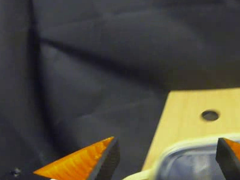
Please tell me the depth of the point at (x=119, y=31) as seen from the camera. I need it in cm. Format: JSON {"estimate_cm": 53.9}
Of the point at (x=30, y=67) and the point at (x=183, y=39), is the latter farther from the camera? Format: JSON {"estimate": false}
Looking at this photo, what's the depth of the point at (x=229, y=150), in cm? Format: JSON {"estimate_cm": 11.5}
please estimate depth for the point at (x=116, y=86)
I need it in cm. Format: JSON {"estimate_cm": 67.7}
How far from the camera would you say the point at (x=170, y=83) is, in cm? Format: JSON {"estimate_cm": 62.4}
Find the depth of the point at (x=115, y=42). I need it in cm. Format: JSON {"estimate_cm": 56.8}
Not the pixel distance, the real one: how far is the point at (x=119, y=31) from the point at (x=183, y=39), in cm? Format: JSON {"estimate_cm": 19.0}
